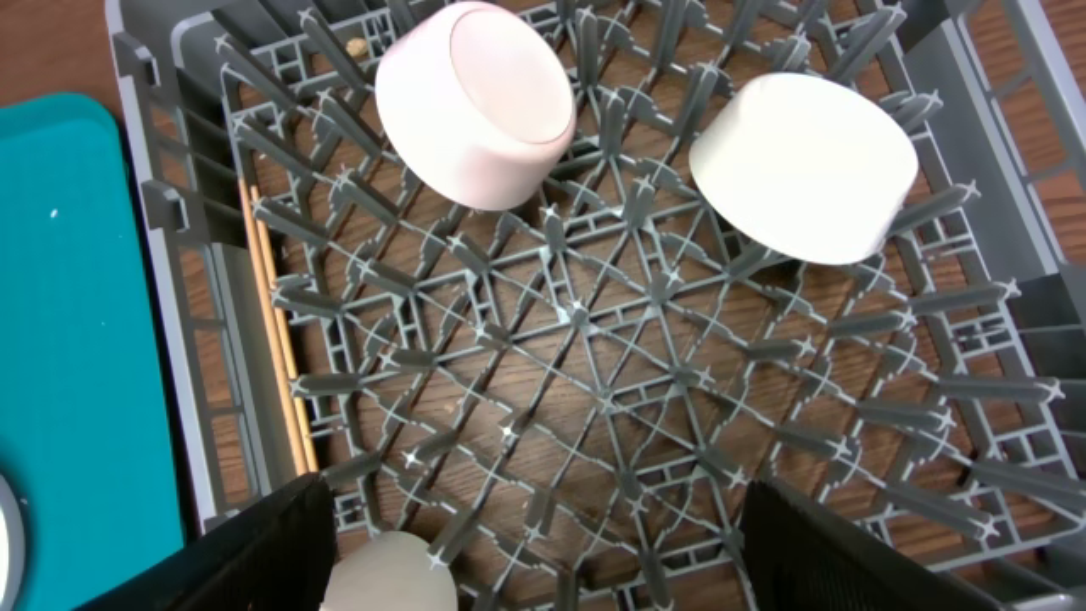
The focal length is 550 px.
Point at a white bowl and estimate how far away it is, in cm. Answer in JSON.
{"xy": [806, 167], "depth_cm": 26.9}
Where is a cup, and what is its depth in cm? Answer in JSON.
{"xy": [389, 576], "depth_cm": 28.7}
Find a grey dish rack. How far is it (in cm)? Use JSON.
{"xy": [560, 340], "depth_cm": 37.3}
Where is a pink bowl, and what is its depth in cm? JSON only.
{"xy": [475, 102], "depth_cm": 27.7}
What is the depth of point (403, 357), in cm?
30.4
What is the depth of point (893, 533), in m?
0.34
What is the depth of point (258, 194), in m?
0.39
